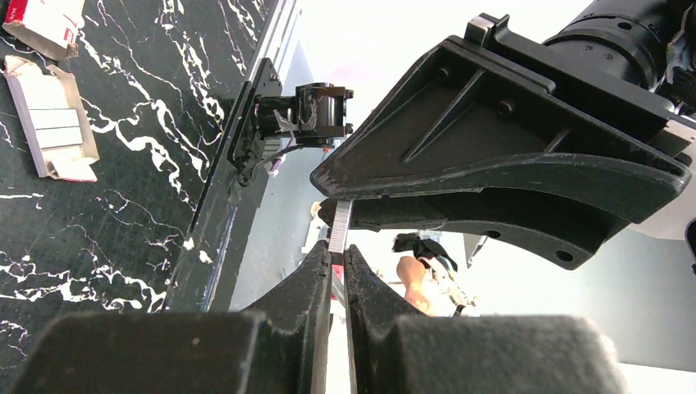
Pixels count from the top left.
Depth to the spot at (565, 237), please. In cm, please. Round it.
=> 15 cm
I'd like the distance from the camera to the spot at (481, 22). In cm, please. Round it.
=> 14 cm
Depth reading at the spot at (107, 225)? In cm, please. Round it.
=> 30 cm
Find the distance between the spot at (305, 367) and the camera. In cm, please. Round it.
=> 5 cm
